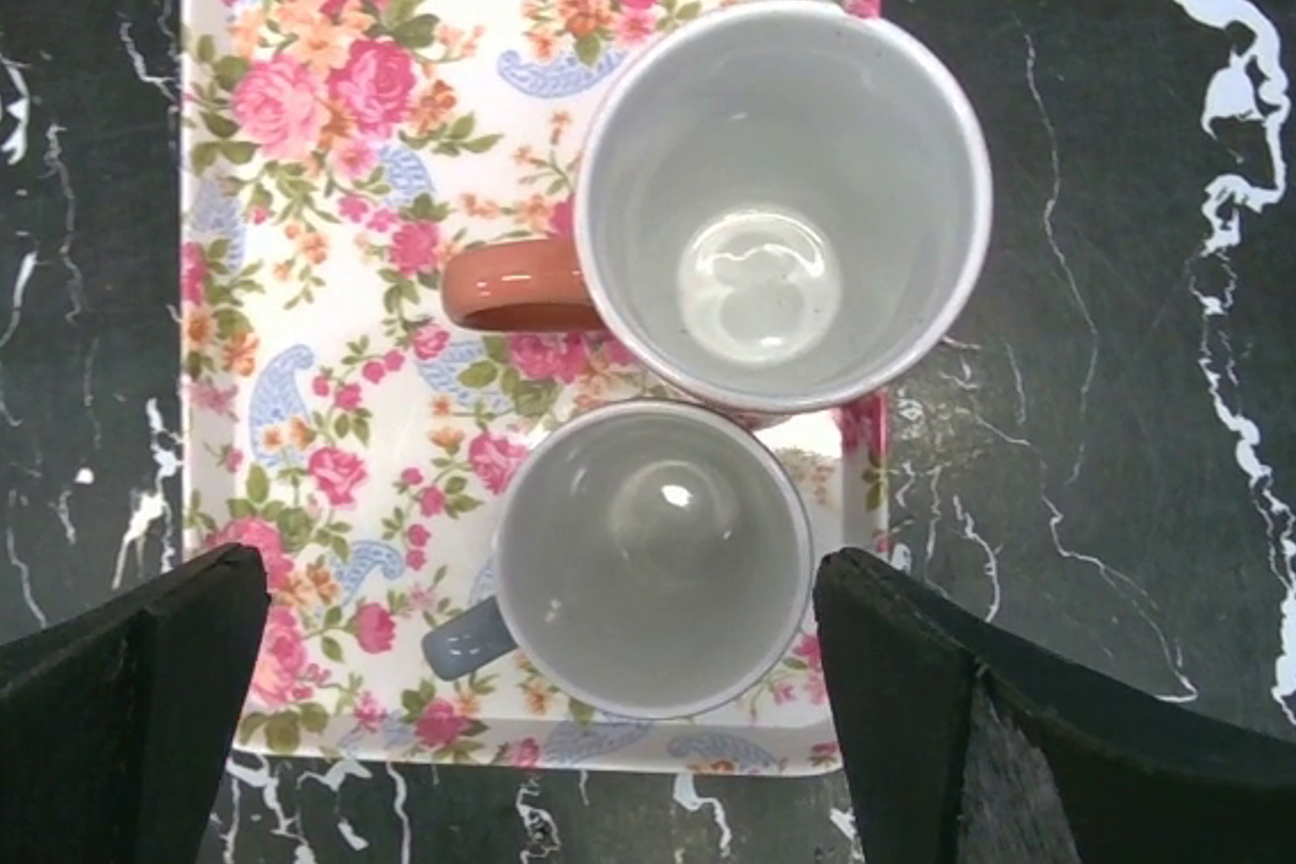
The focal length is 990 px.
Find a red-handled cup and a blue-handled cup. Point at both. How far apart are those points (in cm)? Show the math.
Red-handled cup: at (781, 204), depth ≈ 28.0 cm
Blue-handled cup: at (653, 557), depth ≈ 29.6 cm
Offset across the image ≈ 10.8 cm
Depth offset = 29.6 - 28.0 = 1.6 cm
Total distance = √(offset across the image² + depth offset²) = √(10.8² + 1.6²) = 10.9 cm
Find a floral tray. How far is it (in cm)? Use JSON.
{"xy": [304, 238], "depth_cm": 31.8}
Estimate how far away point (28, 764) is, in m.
0.09
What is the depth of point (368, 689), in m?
0.32
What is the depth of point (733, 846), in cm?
29.9
